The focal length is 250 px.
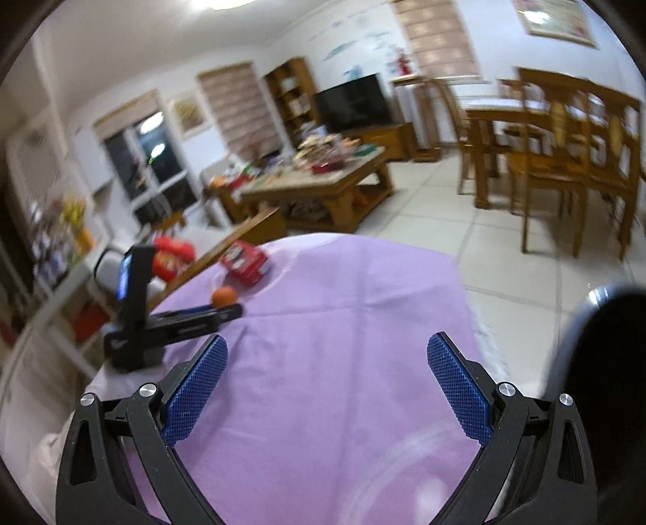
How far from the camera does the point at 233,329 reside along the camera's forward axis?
30.5 centimetres

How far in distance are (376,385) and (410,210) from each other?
1.930 m

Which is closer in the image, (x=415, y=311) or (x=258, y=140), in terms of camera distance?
(x=415, y=311)

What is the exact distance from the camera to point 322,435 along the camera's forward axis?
0.542 feet

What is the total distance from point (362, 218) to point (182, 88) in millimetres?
3497

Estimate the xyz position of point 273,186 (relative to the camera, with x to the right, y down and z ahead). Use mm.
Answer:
(-453, -729, 2077)

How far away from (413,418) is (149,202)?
3.912 meters

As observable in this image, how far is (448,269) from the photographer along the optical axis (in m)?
0.249

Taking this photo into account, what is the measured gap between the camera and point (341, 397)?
0.189m

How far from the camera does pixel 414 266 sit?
0.275 metres

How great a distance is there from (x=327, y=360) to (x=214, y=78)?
4567mm

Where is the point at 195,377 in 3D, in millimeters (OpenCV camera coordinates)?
(-49, 41, 80)

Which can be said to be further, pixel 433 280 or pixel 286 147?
pixel 286 147

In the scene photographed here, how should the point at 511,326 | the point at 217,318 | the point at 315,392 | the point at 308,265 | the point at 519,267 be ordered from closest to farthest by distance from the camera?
the point at 315,392 → the point at 217,318 → the point at 308,265 → the point at 511,326 → the point at 519,267

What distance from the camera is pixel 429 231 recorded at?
1.603m

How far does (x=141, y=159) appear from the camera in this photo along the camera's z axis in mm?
2611

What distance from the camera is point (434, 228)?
161.6 cm

